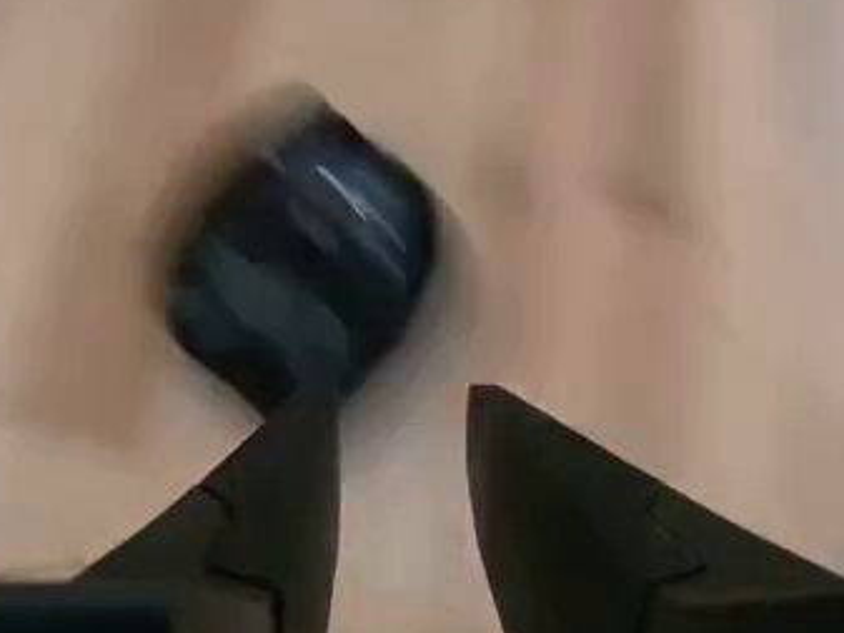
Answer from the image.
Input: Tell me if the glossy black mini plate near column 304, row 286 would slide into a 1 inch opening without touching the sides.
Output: no
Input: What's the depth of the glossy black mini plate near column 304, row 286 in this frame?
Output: It's 24.0 centimetres away.
